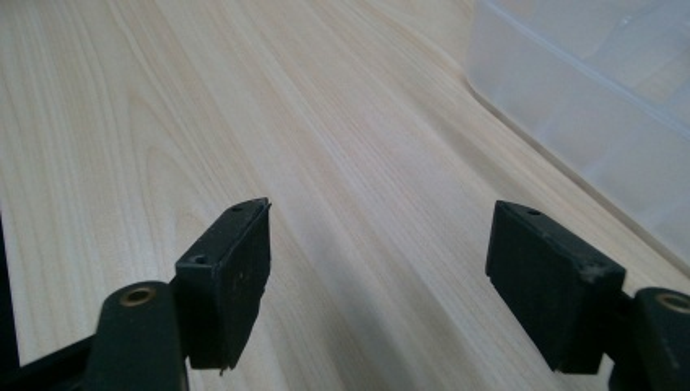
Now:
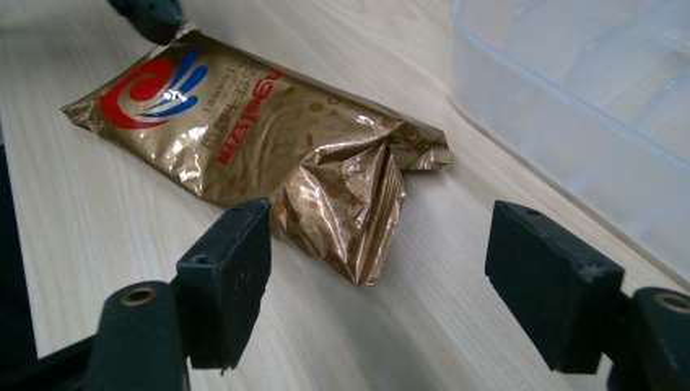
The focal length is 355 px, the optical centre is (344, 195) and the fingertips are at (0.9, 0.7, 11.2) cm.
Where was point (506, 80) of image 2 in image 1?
[529, 56]
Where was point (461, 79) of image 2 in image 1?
[478, 54]
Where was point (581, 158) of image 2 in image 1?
[601, 143]
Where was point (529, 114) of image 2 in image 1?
[549, 94]
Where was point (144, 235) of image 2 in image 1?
[133, 199]
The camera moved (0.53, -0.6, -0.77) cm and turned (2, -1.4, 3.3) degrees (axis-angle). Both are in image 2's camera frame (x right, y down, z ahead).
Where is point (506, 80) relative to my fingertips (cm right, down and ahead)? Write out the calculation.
Same point in image 1: (529, 56)
Lens distortion: small
Corrected for the turn = (529, 56) rotated by (-2, 1.4, -3.3) degrees = (530, 58)
Shift in x = 530 − 506 = 24 px
Pixels from centre = 530 − 344 = 186 px
Depth = (focal length × move right − pixels from centre × move ahead) / shift = (355 × 0.53 − 186 × (-0.77)) / 24 = (188.15 − (-143.22)) / 24 = 331.37 / 24 = 13.8 cm
Right of the camera = (x − centre x) × depth / focal length = (506 − 344) × 13.8 / 355 = 6.3 cm
Down from the camera = (y − centre y) × depth / focal length = (80 − 195) × 13.8 / 355 = -4.5 cm
Offset = (right, down, depth) − fingertips = (6.3, -4.5, 13.8) − (0.9, 0.7, 11.2) = (5.4, -5.2, 2.6) cm
Would closing now pinch that exact spot? no
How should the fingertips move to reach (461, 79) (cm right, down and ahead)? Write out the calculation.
Same point in image 1: (478, 54)
Lens distortion: small
Corrected for the turn = (478, 54) rotated by (-2, 1.4, -3.3) degrees = (478, 59)
Shift in y = 59 − 79 = -20 px
Pixels from centre = 59 − 195 = -136 px
Depth = (focal length × move down − pixels from centre × move ahead) / shift = (355 × (-0.6) − (-136) × (-0.77)) / (-20) = (-213 − 104.72) / (-20) = -317.72 / (-20) = 15.9 cm
Right of the camera = (x − centre x) × depth / focal length = (461 − 344) × 15.9 / 355 = 5.2 cm
Down from the camera = (y − centre y) × depth / focal length = (79 − 195) × 15.9 / 355 = -5.2 cm
Offset = (right, down, depth) − fingertips = (5.2, -5.2, 15.9) − (0.9, 0.7, 11.2) = (4.3, -5.9, 4.7) cm
Would closing now pinch that exact spot? no
